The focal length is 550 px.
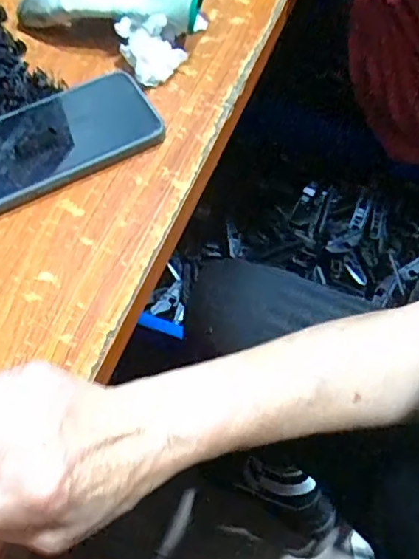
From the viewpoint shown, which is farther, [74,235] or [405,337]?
[74,235]

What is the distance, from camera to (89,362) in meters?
0.346

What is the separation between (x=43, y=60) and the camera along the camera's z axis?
0.478 meters

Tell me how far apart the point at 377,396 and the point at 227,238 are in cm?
51.5

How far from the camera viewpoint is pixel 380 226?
0.814 m

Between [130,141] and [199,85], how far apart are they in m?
0.083

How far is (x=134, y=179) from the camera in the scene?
41.8 cm

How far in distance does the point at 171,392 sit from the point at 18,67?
0.304 metres

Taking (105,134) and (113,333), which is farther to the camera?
(105,134)

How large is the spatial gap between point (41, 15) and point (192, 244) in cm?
41.3

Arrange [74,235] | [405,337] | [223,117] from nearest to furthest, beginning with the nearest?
[405,337]
[74,235]
[223,117]

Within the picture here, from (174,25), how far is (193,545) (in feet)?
2.347

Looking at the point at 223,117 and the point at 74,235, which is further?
the point at 223,117

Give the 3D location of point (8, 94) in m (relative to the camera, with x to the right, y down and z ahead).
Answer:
(-0.158, -0.144, 0.452)

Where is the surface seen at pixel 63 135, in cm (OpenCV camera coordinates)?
(-10.8, -10.5, 42.4)

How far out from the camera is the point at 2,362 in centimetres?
35.0

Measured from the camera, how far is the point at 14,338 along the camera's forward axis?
1.175ft

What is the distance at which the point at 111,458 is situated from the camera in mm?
270

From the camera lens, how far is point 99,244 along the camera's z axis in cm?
39.2

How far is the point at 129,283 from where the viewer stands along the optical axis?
377mm

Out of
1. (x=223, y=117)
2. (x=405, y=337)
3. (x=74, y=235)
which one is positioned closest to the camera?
(x=405, y=337)

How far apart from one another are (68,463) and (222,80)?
0.337 meters

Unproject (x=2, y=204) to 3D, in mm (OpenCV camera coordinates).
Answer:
(-150, -53, 410)
